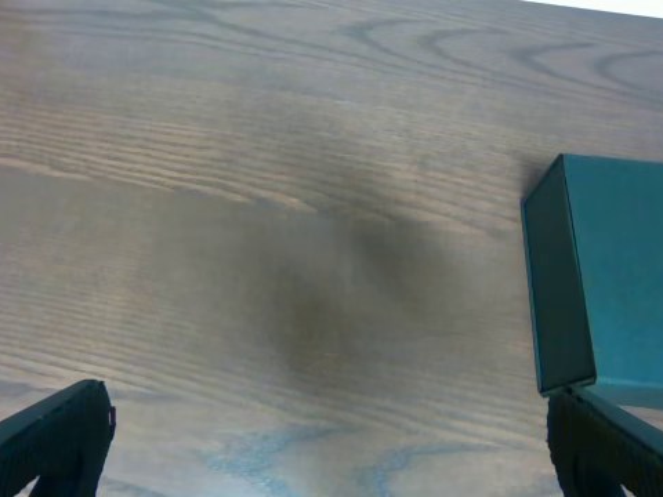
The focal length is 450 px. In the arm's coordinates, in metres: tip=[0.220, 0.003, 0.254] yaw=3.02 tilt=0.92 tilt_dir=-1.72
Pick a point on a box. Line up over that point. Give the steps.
Box: pixel (649, 229)
Spot straight below the gripper: (314, 452)
Offset right in the picture: about 0.242 m
Offset up in the picture: about 0.147 m
Picture right, in the arm's axes = (cos(yaw), sin(yaw)) = (cos(3.02), sin(3.02)) = (-0.993, 0.121)
Picture up, in the arm's axes = (-sin(yaw), cos(yaw)) = (-0.121, -0.993)
Move = offset right * picture right + offset up * picture up = 0.242 * (-0.993, 0.121) + 0.147 * (-0.121, -0.993) = (-0.258, -0.117) m
Goal = tip + move = (0.220, 0.003) + (-0.258, -0.117) = (-0.038, -0.114) m
Distance to move = sqrt((-0.258)^2 + (-0.117)^2) = 0.283 m
Lined up before the move (within 0.02 m)? 0.283 >= 0.02, so no
